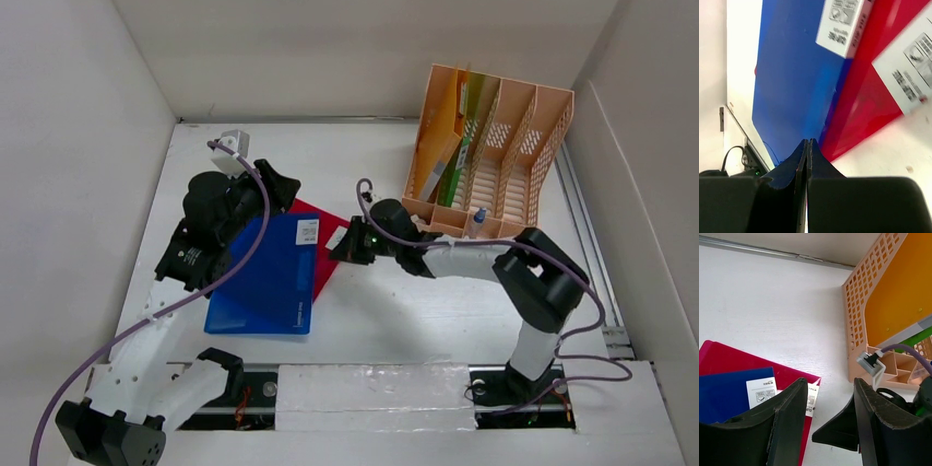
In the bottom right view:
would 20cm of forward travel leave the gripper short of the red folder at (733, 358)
no

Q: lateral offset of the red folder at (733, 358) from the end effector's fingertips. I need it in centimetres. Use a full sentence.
To line the gripper up with the red folder at (733, 358), it needs to move 19.2cm to the left.

